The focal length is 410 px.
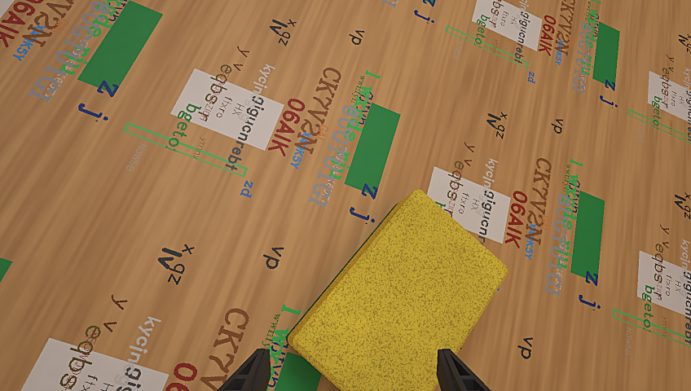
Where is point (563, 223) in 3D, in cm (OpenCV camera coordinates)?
(14.3, 1.8, 27.0)

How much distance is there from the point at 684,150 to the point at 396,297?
27.8cm

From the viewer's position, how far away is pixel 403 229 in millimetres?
206

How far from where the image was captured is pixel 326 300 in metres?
0.19

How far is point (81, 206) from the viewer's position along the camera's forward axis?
0.669 ft

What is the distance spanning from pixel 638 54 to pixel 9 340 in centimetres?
45.1

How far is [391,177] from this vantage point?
9.82 inches

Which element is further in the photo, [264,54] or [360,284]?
[264,54]

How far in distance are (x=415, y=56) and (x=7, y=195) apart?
9.59 inches

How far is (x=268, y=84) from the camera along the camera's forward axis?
0.25 meters

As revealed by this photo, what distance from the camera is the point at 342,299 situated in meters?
0.19

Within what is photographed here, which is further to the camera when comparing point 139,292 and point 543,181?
point 543,181

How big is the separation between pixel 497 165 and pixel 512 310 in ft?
0.30

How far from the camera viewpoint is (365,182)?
0.802ft

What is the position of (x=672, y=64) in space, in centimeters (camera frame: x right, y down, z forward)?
(27.1, -10.8, 34.1)

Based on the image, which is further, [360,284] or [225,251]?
[225,251]

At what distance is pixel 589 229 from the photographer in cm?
27.4

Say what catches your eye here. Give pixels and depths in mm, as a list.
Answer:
- sponge (399, 302): 195 mm
